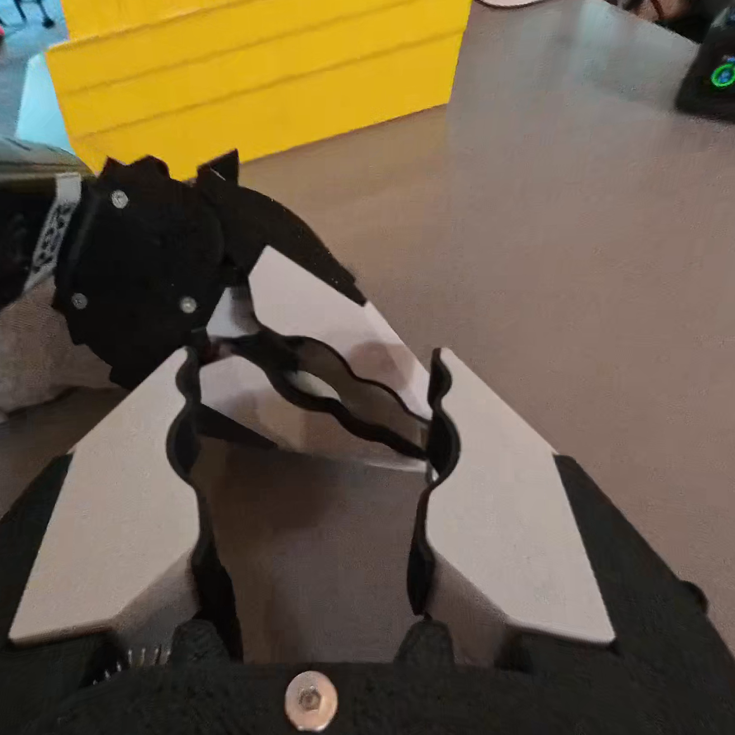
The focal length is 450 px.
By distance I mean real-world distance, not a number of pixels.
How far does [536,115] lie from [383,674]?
0.404 meters

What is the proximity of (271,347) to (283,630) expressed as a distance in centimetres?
11.4

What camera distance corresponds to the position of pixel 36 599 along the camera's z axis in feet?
0.189

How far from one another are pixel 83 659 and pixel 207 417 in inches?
4.74

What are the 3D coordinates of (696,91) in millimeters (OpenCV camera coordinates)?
(218, -185, 344)

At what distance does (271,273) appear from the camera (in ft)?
0.514

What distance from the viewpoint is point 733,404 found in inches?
8.52

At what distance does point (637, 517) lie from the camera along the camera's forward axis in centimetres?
18.7

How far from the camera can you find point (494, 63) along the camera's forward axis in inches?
16.51

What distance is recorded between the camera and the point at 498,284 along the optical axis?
0.263 meters

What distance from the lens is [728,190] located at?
30.4 centimetres

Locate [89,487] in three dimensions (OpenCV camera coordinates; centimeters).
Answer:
(-5.2, 2.2, 7.6)

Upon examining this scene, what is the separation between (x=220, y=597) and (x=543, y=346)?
18.8 cm

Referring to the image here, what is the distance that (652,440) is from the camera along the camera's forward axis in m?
0.206

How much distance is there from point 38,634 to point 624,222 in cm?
32.7

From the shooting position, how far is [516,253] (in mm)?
278

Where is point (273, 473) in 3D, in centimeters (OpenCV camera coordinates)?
(-4.4, 4.8, 19.7)
